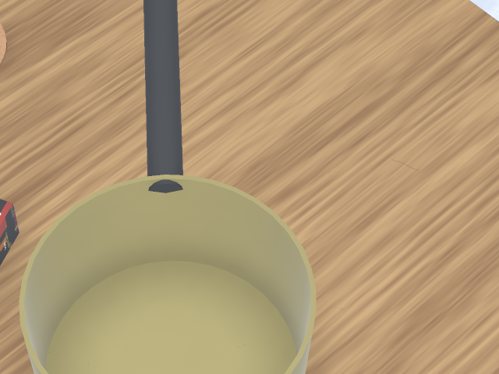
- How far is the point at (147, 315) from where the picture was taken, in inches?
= 35.3
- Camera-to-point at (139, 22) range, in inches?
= 41.0
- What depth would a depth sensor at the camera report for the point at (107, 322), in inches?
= 35.2
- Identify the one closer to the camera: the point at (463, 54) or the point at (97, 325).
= point at (97, 325)
